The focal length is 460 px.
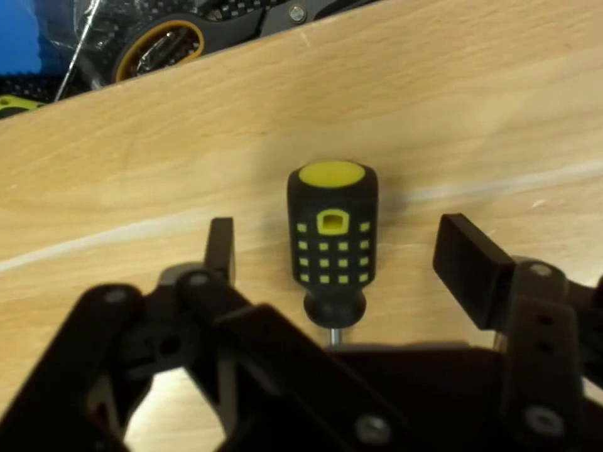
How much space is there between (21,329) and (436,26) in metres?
0.230

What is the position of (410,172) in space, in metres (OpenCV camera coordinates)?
(0.044, -0.022, 0.191)

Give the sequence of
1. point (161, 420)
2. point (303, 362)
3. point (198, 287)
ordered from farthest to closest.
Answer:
point (161, 420)
point (198, 287)
point (303, 362)

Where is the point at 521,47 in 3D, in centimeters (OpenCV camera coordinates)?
(8.0, -6.6, 17.5)

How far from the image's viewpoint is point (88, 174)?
0.634 feet

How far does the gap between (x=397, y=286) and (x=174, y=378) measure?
0.123 meters

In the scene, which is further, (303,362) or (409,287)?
(409,287)

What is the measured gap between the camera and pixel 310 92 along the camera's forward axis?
0.596 ft

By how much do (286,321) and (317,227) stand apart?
0.074m

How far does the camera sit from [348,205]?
16.2 centimetres

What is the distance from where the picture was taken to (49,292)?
21.2 cm

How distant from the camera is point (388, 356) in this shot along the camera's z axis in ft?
0.306

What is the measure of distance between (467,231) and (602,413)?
3.17 inches

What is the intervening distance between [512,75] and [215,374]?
0.153 m

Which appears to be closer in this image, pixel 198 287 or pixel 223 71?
pixel 198 287

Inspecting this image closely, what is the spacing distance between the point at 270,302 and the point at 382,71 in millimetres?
109

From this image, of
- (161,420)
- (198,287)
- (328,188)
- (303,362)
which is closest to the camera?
(303,362)

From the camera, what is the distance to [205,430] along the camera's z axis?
9.57 inches

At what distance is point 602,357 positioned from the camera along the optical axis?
0.399ft

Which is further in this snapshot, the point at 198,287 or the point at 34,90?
the point at 34,90

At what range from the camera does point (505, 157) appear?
18.8cm

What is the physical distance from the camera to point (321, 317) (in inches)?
7.25

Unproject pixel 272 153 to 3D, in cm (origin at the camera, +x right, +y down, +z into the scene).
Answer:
(-1.2, -3.0, 19.0)
